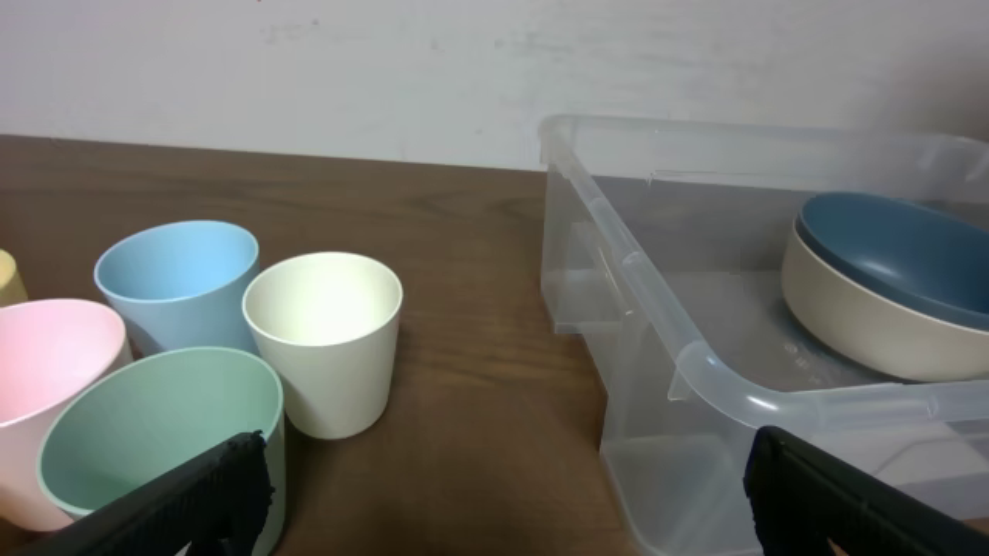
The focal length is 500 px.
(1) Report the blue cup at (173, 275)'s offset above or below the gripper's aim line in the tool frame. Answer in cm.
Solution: 5.6 cm down
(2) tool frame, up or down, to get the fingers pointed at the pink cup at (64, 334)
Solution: Down
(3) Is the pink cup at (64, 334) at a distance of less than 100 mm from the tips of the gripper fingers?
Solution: No
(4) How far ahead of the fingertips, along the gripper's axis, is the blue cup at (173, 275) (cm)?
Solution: 19.4 cm
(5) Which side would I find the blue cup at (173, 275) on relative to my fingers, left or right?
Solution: Left
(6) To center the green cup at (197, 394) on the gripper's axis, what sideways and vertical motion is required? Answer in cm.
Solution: 13.4 cm to the left / 7.2 cm down
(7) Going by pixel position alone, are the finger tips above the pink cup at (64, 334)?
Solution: No
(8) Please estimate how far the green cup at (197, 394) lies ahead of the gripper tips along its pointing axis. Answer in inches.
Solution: 4.2 in
